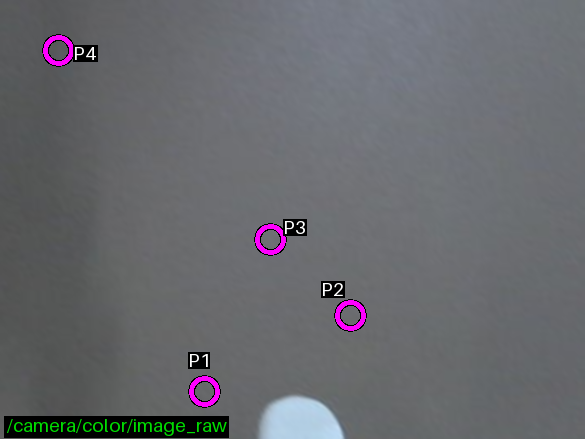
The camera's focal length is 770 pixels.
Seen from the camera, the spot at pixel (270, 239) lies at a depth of 267 millimetres.
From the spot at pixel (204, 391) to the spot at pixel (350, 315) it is 58 millimetres.
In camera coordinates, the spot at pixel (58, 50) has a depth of 254 millimetres.
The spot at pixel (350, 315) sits 272 millimetres from the camera.
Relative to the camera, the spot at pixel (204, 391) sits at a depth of 253 millimetres.
